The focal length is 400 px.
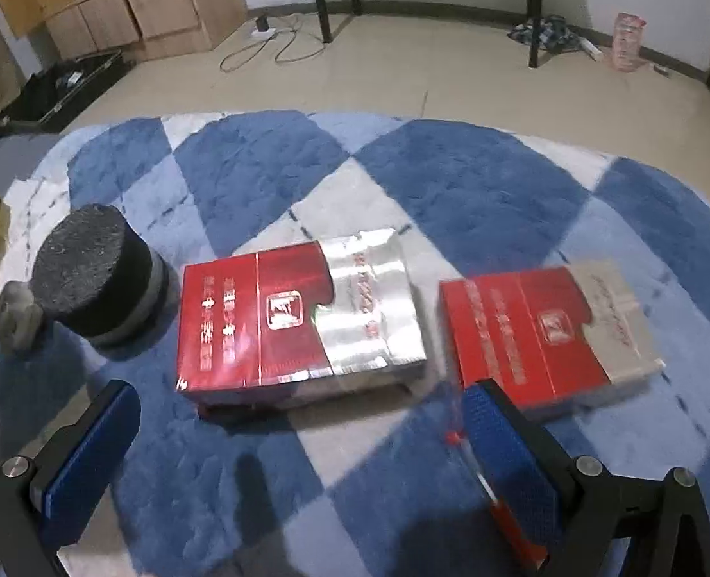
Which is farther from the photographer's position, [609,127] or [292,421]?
[609,127]

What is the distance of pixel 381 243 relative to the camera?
0.503 ft

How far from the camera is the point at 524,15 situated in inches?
52.87

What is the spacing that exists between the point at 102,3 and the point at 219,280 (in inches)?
81.28

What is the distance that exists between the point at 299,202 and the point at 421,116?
98.5 cm

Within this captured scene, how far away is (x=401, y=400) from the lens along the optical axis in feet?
0.55

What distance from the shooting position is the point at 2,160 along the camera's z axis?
1.243 ft

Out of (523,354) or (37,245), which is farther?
(37,245)

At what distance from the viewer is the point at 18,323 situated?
0.20m

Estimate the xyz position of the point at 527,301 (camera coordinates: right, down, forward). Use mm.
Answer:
(69, 6, 148)

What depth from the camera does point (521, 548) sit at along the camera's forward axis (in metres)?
0.12

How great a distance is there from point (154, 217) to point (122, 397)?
0.20m

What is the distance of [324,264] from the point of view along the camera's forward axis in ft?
0.50

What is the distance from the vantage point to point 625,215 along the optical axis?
0.19m

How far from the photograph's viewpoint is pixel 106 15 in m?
1.31

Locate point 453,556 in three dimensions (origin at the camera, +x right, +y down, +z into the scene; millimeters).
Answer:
(43, 106, 131)

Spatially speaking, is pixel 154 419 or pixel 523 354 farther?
pixel 154 419

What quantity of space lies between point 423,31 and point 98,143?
1.51 metres

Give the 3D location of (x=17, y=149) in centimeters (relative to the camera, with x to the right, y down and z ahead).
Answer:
(-46.2, -19.3, 38.2)

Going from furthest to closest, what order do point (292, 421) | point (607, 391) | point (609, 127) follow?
point (609, 127) > point (292, 421) > point (607, 391)

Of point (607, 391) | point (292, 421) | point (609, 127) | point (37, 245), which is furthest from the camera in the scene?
point (609, 127)

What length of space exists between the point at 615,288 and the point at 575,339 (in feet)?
0.12

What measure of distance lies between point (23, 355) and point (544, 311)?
32.6cm
